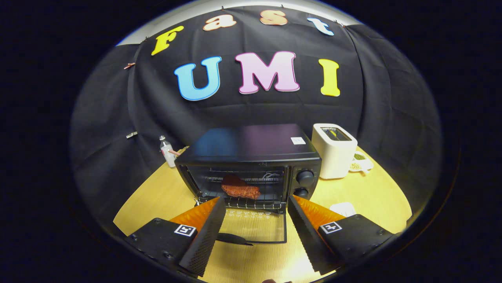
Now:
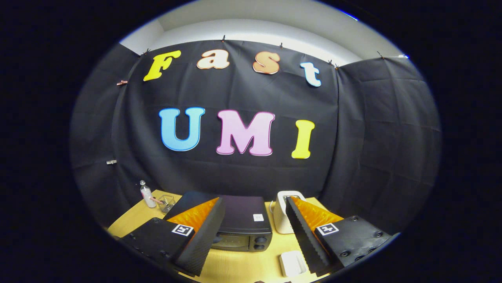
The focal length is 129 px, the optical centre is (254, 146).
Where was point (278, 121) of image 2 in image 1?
[300, 59]
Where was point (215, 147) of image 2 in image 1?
[238, 87]
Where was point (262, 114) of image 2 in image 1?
[281, 53]
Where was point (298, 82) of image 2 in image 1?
[310, 30]
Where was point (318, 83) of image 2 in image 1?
[331, 33]
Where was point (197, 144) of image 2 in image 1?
[218, 88]
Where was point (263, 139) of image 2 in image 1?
[288, 75]
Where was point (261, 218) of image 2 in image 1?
[302, 141]
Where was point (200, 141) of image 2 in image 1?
[221, 85]
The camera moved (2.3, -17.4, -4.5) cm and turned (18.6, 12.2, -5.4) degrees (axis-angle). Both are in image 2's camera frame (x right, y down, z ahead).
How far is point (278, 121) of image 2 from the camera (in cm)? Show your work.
Same point in image 1: (300, 59)
Lens distortion: too large to triangulate
Depth ≈ 83.1 cm
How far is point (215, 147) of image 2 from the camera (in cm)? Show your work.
Same point in image 1: (238, 87)
Lens distortion: too large to triangulate
Depth ≈ 79.6 cm
